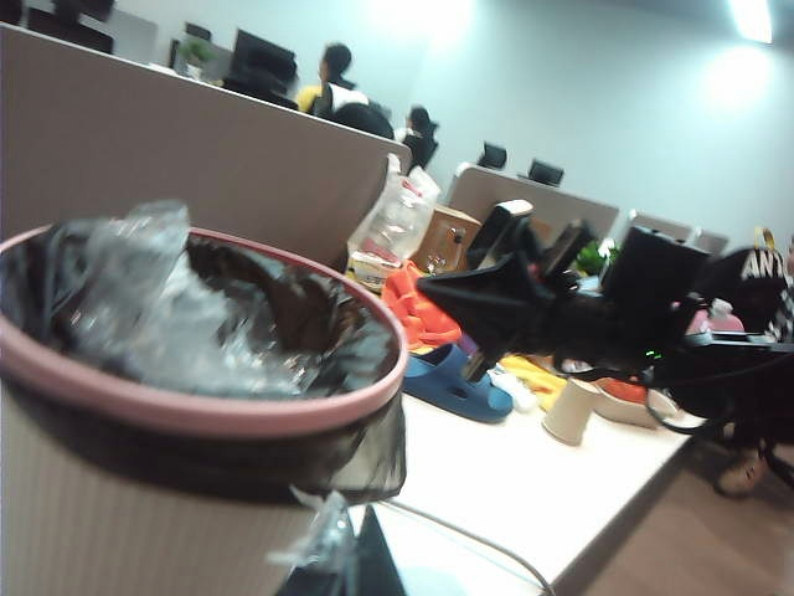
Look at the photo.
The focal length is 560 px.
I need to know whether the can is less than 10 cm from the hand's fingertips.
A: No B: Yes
A: No
